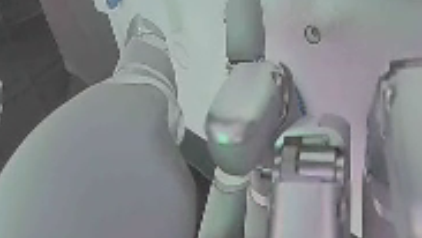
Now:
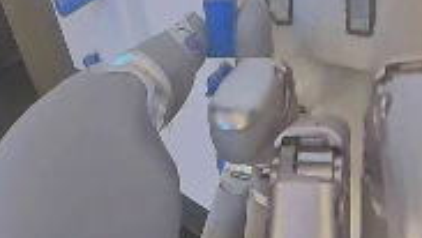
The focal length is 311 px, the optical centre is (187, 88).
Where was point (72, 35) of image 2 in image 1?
out of view
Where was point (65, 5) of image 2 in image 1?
out of view
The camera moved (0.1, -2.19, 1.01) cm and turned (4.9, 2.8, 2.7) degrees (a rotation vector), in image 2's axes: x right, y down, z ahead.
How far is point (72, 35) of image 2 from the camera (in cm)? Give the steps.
Same point in image 1: out of view, so can't triangulate
Depth ≈ 31.7 cm
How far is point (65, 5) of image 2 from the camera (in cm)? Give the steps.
Same point in image 1: out of view, so can't triangulate
Depth ≈ 21.2 cm
